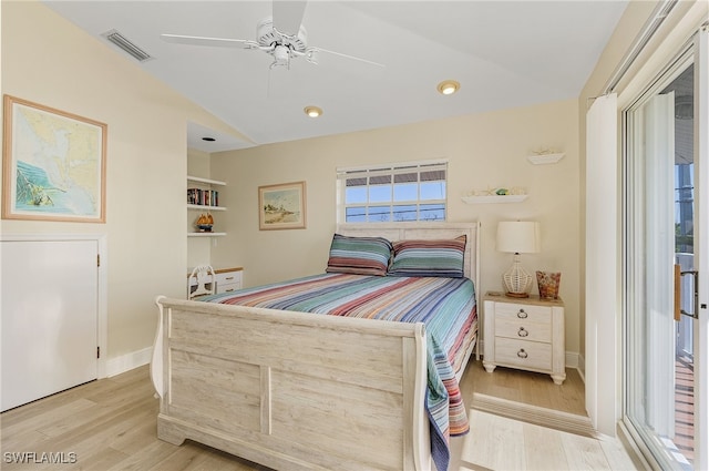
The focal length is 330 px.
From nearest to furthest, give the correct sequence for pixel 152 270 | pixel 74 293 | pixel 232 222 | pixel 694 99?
pixel 694 99, pixel 74 293, pixel 152 270, pixel 232 222

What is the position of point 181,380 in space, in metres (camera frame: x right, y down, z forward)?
(-0.96, 0.80, 1.83)

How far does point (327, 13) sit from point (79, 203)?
2.38 m

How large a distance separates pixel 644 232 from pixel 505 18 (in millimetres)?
1525

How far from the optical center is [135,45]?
2758 millimetres

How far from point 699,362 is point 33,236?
3.73m

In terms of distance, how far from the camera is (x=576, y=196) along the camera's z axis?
2.89 meters

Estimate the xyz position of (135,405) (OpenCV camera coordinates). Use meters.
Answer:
(-1.53, 1.18, 2.31)

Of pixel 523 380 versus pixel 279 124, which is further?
pixel 279 124

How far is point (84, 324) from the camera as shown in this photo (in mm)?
2648

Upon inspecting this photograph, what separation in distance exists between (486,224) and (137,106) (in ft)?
11.3

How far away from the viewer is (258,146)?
173 inches

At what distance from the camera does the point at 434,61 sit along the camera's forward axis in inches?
104

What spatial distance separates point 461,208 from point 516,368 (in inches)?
59.5

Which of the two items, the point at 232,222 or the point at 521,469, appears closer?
the point at 521,469

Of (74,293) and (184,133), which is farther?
(184,133)

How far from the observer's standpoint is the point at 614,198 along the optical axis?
185 centimetres

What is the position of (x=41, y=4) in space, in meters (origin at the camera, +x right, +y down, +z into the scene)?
(-2.27, -1.67, 2.40)

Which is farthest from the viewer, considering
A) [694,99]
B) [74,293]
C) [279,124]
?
[279,124]

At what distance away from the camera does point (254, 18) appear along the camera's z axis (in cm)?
241

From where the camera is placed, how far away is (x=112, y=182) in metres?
2.84

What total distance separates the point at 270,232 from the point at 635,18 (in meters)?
3.79

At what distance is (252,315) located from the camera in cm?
162
